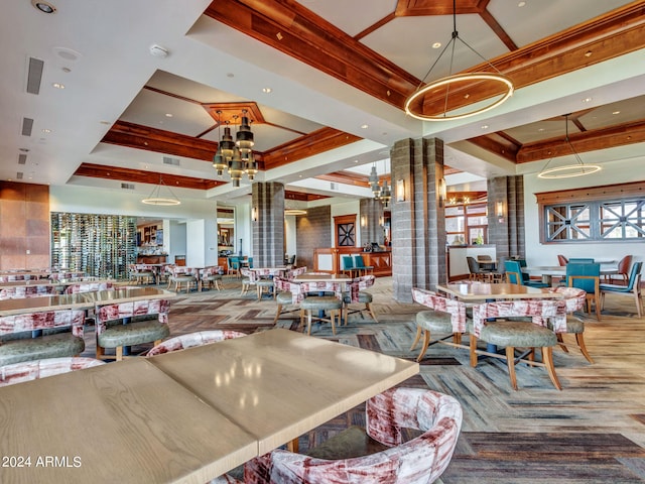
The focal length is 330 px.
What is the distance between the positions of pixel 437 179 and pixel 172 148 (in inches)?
237

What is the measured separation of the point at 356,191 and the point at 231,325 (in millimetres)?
8822

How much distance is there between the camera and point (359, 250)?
38.0 ft

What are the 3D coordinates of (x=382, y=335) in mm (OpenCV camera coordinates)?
(785, 1221, 4324)

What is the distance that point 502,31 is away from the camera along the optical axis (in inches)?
170

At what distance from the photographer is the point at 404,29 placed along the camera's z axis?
165 inches

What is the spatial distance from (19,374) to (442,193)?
6.49 m

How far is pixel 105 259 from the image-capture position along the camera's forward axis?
11711 millimetres

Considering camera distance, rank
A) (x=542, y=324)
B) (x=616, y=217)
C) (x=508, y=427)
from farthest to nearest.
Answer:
(x=616, y=217)
(x=542, y=324)
(x=508, y=427)

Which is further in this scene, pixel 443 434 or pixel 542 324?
pixel 542 324

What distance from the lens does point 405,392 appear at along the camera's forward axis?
116 centimetres

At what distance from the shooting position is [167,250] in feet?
47.9

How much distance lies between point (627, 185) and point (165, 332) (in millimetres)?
10680

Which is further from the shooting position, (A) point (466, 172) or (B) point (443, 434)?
(A) point (466, 172)

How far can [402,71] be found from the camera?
209 inches

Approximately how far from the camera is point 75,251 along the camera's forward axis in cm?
1098

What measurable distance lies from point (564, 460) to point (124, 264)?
13423 millimetres

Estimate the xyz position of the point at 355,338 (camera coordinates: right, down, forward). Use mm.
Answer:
(417, 1226, 4207)

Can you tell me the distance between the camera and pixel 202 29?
10.9 ft

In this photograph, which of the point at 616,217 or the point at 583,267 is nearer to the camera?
the point at 583,267

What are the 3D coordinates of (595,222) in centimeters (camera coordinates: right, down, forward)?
(726, -52, 880)

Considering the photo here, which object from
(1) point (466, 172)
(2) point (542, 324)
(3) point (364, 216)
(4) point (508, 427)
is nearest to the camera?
(4) point (508, 427)

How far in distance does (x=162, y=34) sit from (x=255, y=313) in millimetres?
4331
